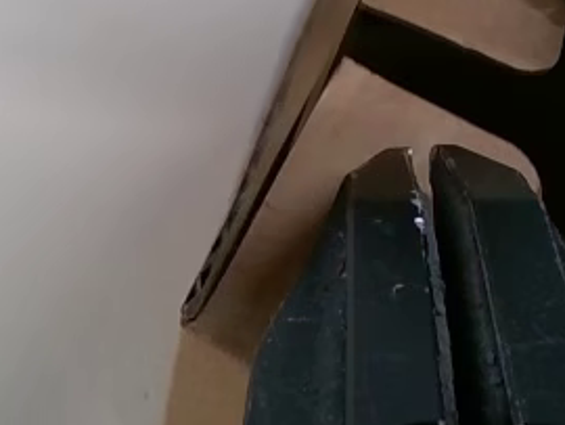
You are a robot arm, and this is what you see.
In this picture, how far from the camera is pixel (352, 139)? Use cm. 10.3cm
How much farther into the scene does pixel (438, 124) lie than pixel (551, 350)? Use cm. 4.5cm
Need depth of pixel (327, 135) from the camera. Use cm. 10.3cm
Distance of pixel (204, 350) from the lens? Use cm. 9.1cm
Which has the larger distance to the camera, pixel (434, 176) or pixel (486, 338)? pixel (434, 176)
